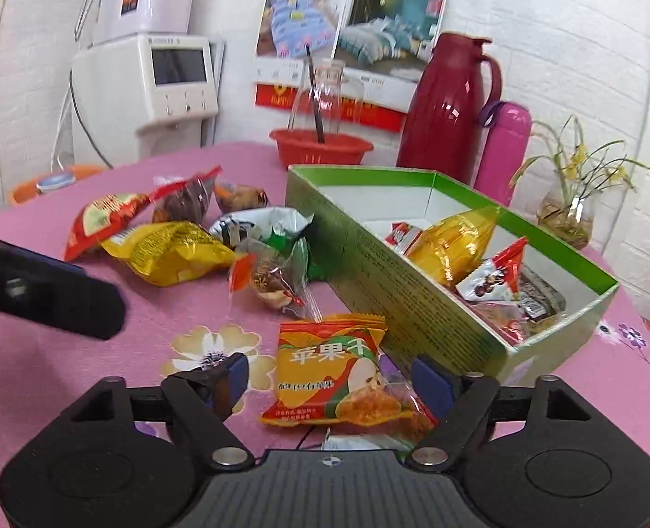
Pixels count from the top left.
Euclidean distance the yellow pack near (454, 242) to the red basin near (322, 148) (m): 0.326
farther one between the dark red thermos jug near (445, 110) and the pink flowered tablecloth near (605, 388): dark red thermos jug
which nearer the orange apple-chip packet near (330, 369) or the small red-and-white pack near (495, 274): orange apple-chip packet
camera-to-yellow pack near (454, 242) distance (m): 0.243
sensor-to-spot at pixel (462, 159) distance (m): 0.503
